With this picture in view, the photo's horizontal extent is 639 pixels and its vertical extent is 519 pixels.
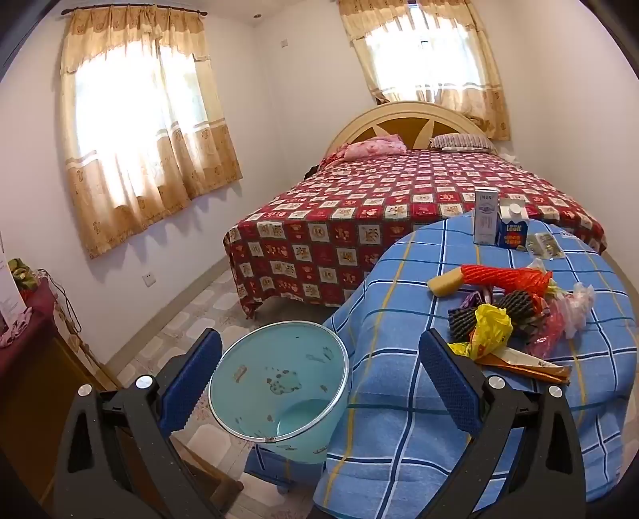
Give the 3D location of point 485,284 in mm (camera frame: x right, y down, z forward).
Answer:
(258, 34, 320)

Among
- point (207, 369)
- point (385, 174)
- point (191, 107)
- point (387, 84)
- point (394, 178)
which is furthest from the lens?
point (387, 84)

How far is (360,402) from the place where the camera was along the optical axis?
0.933 feet

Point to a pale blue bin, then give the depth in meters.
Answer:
(275, 379), 0.464 meters

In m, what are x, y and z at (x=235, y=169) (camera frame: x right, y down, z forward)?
(-0.775, -0.857, 2.075)

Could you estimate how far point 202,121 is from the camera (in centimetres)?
169.0

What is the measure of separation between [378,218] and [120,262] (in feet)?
5.124

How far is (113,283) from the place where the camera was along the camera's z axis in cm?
117.2

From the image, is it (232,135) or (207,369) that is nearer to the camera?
(207,369)

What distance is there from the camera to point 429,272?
438 mm

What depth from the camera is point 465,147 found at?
5.956 ft

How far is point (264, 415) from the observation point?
430mm

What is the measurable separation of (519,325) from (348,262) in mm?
753

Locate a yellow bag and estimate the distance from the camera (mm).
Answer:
(489, 327), 225 mm

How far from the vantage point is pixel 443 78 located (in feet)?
5.920

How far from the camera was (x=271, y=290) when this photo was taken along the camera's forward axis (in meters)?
1.249

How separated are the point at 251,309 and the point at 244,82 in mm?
2456

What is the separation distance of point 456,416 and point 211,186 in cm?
216.5

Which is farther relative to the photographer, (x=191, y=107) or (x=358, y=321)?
(x=191, y=107)

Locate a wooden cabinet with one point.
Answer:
[36, 359]
